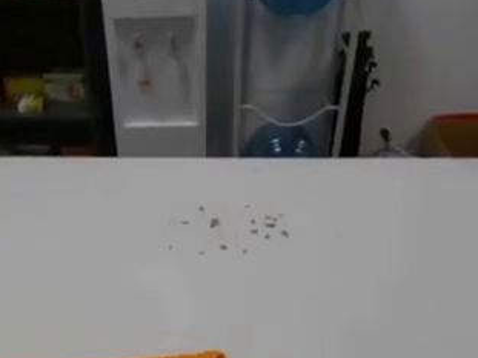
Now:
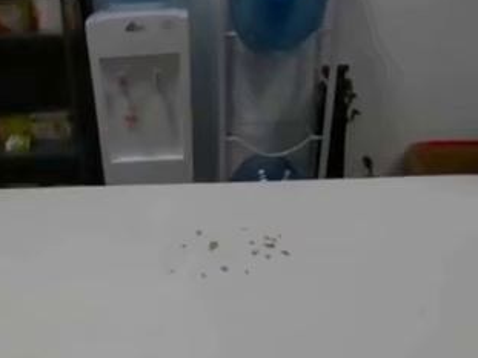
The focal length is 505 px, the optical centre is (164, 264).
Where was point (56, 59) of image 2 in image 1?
[69, 17]
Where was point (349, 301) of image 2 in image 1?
[347, 287]
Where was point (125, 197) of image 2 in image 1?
[135, 171]
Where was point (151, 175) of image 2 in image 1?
[163, 142]
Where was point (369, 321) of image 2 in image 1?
[364, 308]
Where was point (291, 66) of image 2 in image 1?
[311, 32]
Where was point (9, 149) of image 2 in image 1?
[22, 110]
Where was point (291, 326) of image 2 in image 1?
[287, 310]
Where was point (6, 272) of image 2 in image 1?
[14, 245]
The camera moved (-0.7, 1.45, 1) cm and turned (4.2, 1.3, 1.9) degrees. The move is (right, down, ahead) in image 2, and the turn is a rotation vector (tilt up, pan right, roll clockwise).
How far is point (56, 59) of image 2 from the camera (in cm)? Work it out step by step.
Same point in image 1: (69, 17)
Lens distortion: small
Corrected for the turn = (69, 17) rotated by (-4.2, -1.3, -1.9) degrees = (53, 64)
Parallax in y = 64 - 59 = 5 px, too small to triangulate
Depth by eye ≈ 184.2 cm
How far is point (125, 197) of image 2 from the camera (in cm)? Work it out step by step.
Same point in image 1: (135, 171)
Lens distortion: small
Corrected for the turn = (135, 171) rotated by (-4.2, -1.3, -1.9) degrees = (121, 210)
Parallax in y = 210 - 197 = 13 px
Pixels from centre = 210 - 264 = -54 px
Depth = (focal length × move down - pixels from centre × move ahead) / parallax = (505 × 1.45 - (-54) × 1) / 13 = (732.25 - (-54)) / 13 = 786.25 / 13 = 60.5 cm
